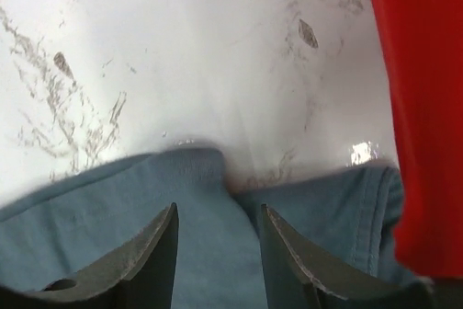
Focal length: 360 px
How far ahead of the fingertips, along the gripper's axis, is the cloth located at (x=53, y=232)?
2.9 cm
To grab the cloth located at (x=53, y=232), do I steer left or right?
Left
